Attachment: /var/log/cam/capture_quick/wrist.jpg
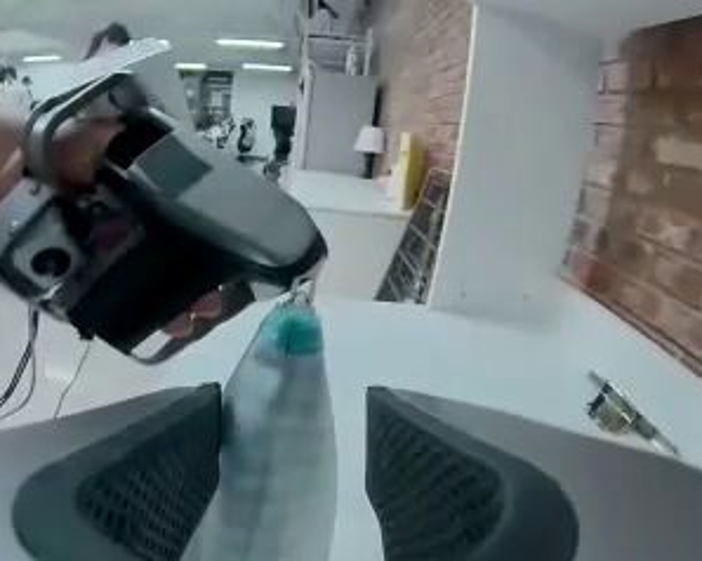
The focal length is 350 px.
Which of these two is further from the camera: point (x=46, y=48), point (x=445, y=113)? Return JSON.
{"value": "point (x=46, y=48)"}

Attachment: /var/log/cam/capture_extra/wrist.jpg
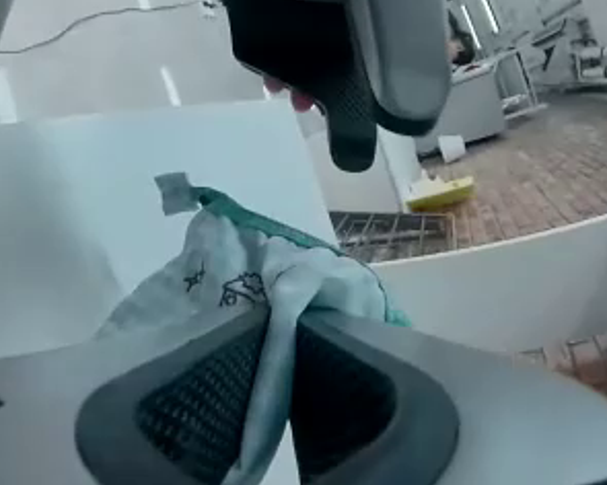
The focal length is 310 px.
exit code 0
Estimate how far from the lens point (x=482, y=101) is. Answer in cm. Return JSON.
{"value_cm": 215.0}

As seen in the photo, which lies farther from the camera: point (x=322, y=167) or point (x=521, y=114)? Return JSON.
{"value": "point (x=521, y=114)"}

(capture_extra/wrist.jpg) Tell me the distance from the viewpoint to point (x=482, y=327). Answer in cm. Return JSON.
{"value_cm": 57.9}

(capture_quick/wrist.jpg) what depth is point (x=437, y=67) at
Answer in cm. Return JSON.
{"value_cm": 140.9}

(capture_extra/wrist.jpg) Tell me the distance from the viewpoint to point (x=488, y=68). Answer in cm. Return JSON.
{"value_cm": 204.3}

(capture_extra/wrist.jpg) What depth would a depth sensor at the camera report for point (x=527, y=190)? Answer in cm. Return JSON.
{"value_cm": 130.1}

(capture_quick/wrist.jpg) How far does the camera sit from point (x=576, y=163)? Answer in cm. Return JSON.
{"value_cm": 54.9}

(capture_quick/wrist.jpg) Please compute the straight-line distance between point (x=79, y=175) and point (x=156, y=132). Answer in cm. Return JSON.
{"value_cm": 4.6}

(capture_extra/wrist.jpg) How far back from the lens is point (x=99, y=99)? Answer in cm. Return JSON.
{"value_cm": 88.8}

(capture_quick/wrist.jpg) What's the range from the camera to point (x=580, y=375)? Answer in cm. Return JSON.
{"value_cm": 48.6}

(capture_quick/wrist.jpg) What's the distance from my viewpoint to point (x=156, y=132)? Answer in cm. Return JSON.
{"value_cm": 12.7}

